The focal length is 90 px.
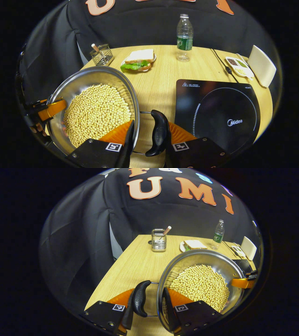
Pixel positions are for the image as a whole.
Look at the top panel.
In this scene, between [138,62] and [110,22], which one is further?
[110,22]

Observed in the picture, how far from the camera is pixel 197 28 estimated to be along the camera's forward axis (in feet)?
1.37

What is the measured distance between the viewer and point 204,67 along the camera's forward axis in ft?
0.99

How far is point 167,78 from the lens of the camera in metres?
0.28

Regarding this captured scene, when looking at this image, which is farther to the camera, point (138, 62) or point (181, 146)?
point (138, 62)

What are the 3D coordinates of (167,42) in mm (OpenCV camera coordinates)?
(126, -326, 566)

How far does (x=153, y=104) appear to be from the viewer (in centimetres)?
21.6

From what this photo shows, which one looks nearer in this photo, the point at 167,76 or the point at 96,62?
the point at 167,76

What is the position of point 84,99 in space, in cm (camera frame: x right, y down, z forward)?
(-18.3, 4.6, 20.9)

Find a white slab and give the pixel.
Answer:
(261, 65)

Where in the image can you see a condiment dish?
(236, 65)

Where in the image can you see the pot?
[87, 76]

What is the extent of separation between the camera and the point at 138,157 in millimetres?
122

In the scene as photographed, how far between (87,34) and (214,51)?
936 millimetres

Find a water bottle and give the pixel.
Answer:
[184, 38]

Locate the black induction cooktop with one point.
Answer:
[218, 111]

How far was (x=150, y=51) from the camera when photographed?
35.9cm

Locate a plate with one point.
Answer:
(154,57)

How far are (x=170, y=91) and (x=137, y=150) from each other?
18.2cm

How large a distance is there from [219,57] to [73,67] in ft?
3.73

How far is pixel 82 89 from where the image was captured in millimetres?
225

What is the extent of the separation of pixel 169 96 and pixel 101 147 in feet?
0.65

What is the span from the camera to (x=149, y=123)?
185 millimetres
